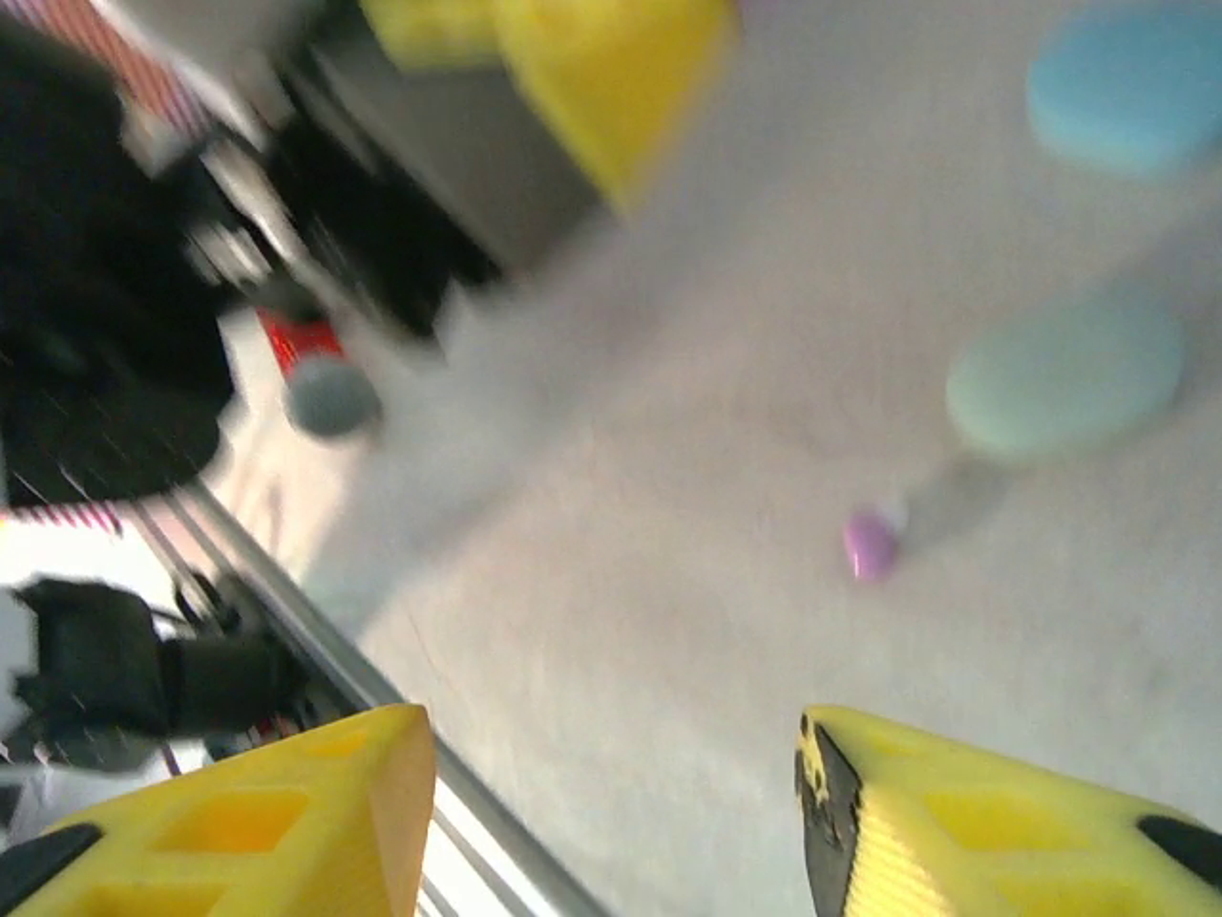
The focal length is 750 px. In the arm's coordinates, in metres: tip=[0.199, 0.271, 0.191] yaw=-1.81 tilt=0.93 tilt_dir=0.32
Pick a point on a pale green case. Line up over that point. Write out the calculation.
Pale green case: pixel (1068, 375)
Spot straight below the gripper: (955, 703)
Gap right in the image ~ 0.048 m
Gap up in the image ~ 0.089 m
Image right, in the arm's axes = (cos(yaw), sin(yaw)) = (cos(-1.81), sin(-1.81)) = (-0.237, -0.972)
Image up, in the arm's axes = (-sin(yaw), cos(yaw)) = (0.972, -0.237)
Move = gap right * image right + gap up * image up = 0.048 * (-0.237, -0.972) + 0.089 * (0.972, -0.237) = (0.075, -0.068) m
Target = tip + move = (0.199, 0.271) + (0.075, -0.068) = (0.274, 0.203) m
Length of the move = sqrt(0.075**2 + (-0.068)**2) = 0.101 m
Lined up before moving (within 0.02 m)? 0.101 >= 0.02, so no
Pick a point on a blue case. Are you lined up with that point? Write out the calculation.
Blue case: pixel (1131, 86)
Spot straight below the gripper: (955, 703)
Gap right in the image ~ 0.077 m
Gap up in the image ~ 0.170 m
Image right, in the arm's axes = (cos(yaw), sin(yaw)) = (cos(-1.81), sin(-1.81)) = (-0.237, -0.972)
Image up, in the arm's axes = (-sin(yaw), cos(yaw)) = (0.972, -0.237)
Move = gap right * image right + gap up * image up = 0.077 * (-0.237, -0.972) + 0.170 * (0.972, -0.237) = (0.147, -0.115) m
Target = tip + move = (0.199, 0.271) + (0.147, -0.115) = (0.346, 0.156) m
Length of the move = sqrt(0.147**2 + (-0.115)**2) = 0.187 m
Lined up (within 0.02 m)? 0.187 >= 0.02, so no
